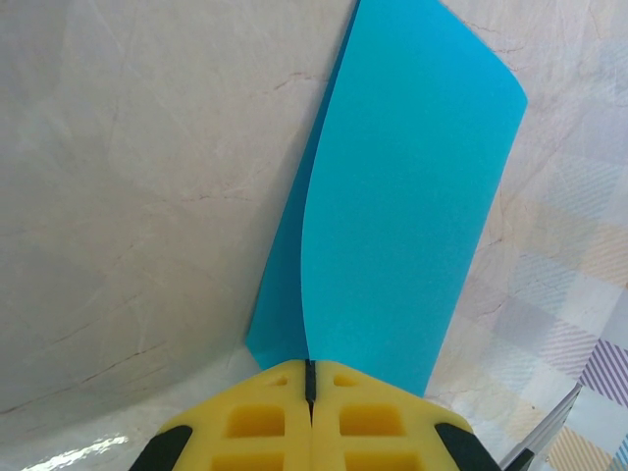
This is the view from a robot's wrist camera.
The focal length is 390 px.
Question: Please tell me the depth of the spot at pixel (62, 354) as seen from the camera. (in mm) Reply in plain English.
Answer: From the lens, the spot at pixel (62, 354) is about 72 mm away.

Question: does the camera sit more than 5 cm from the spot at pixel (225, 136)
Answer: Yes.

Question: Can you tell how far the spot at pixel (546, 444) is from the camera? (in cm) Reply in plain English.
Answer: Seen from the camera, the spot at pixel (546, 444) lies at a depth of 58.7 cm.

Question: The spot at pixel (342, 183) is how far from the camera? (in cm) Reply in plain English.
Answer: The z-distance from the camera to the spot at pixel (342, 183) is 10.0 cm.

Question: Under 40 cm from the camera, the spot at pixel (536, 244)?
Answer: Yes.

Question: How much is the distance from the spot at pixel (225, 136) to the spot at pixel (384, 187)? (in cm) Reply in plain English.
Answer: Measured point to point, the spot at pixel (225, 136) and the spot at pixel (384, 187) are 5.1 cm apart.

